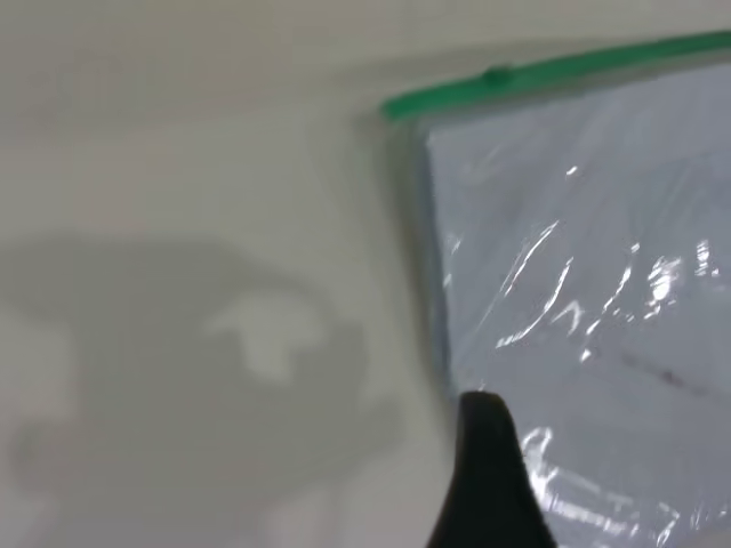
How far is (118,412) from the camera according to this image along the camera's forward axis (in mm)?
277

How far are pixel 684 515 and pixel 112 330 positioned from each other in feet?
0.918

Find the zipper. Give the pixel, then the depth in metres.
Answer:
(548, 74), 0.339 metres

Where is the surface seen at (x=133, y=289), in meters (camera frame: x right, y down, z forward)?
(-0.096, 0.003, 0.281)

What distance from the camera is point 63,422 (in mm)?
271

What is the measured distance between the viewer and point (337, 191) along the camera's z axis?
0.308 metres

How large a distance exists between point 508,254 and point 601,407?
0.282 feet

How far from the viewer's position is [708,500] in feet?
1.145

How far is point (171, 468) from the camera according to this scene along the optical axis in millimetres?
281

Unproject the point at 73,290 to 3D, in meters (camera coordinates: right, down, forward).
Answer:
(-0.117, 0.003, 0.275)

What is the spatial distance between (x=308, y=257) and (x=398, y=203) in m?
0.048

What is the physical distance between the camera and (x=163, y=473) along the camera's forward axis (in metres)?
0.280

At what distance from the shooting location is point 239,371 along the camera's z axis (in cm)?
29.1

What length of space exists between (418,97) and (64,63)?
0.485 ft

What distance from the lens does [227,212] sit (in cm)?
29.4
